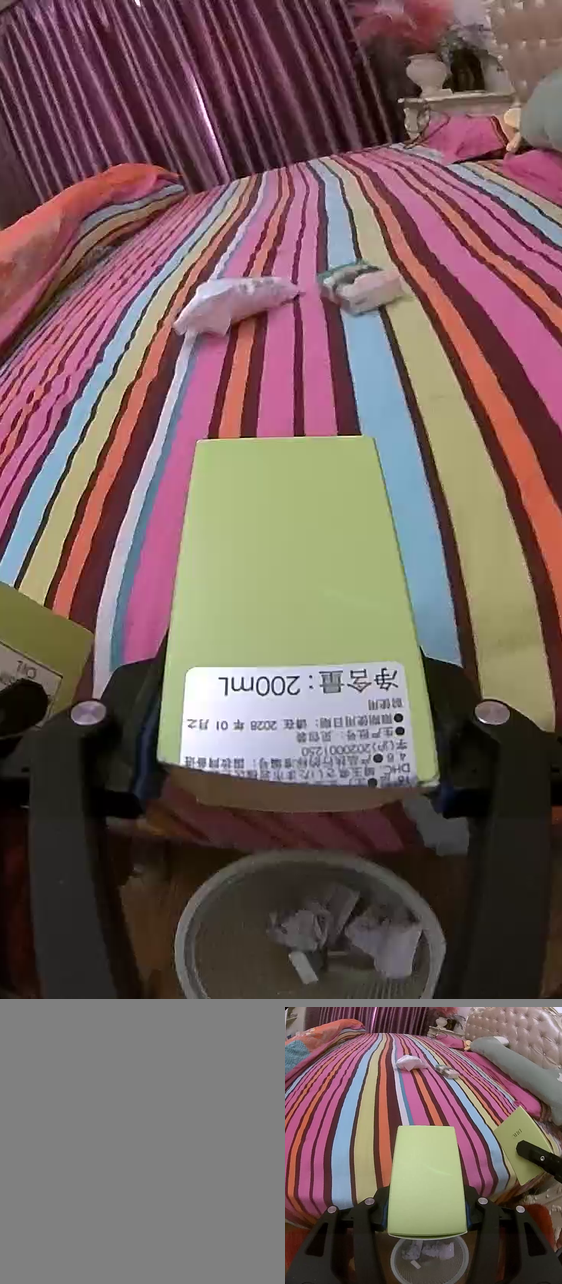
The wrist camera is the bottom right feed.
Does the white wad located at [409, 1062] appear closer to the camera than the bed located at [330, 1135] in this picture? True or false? False
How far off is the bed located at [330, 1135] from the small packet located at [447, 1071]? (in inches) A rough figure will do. About 15 inches
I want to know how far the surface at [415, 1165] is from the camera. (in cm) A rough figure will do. About 9 centimeters
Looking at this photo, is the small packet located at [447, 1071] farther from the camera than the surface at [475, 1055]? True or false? False
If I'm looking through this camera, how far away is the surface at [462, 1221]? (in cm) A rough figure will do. About 7 centimeters
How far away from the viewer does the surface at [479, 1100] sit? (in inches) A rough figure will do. About 13 inches
